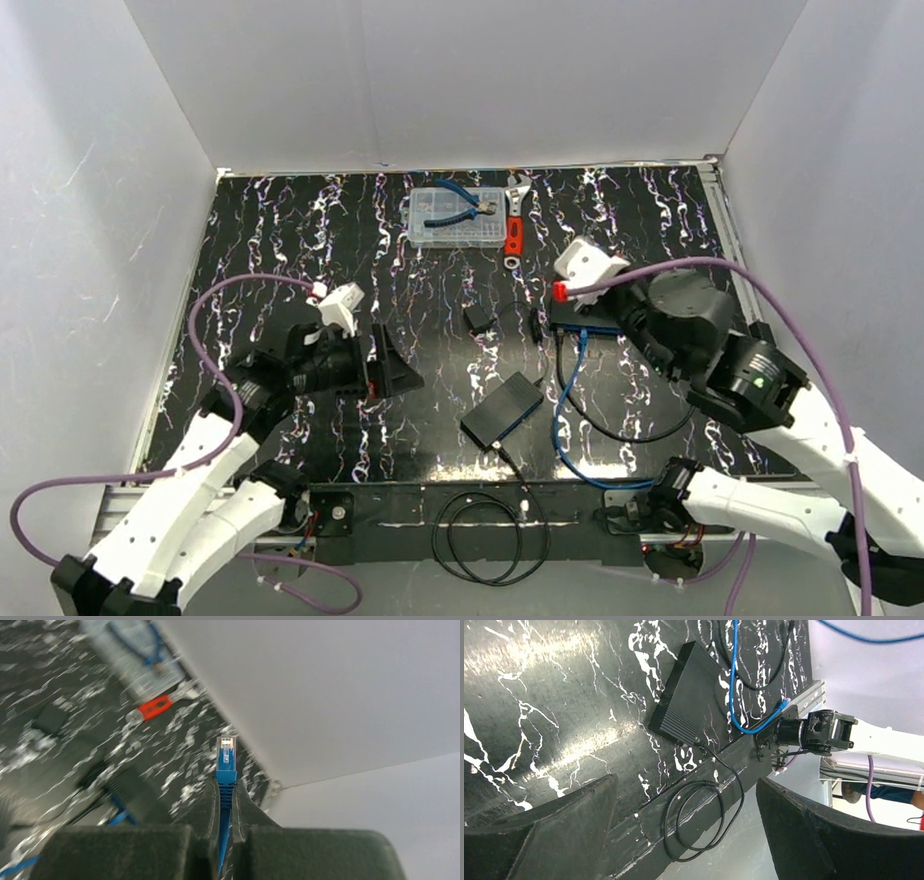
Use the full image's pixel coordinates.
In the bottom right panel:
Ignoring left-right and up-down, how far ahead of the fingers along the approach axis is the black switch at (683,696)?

To be level with the black switch at (683,696), the gripper must still advance 18.8 cm.

